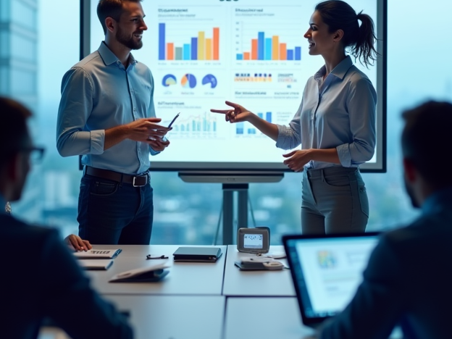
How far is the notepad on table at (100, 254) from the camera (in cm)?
292.6
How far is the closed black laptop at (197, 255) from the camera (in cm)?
293.6
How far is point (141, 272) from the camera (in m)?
2.568
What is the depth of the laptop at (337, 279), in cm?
207.4
